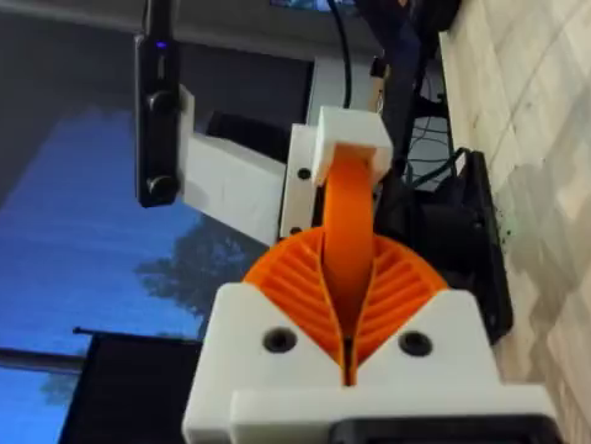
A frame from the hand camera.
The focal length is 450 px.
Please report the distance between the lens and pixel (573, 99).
Roughly 311mm.
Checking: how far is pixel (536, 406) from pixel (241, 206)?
Roughly 245mm.
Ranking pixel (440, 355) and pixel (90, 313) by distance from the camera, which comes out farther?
Pixel (90, 313).
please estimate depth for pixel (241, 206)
Roughly 319mm.
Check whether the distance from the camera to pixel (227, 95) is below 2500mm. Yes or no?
No.
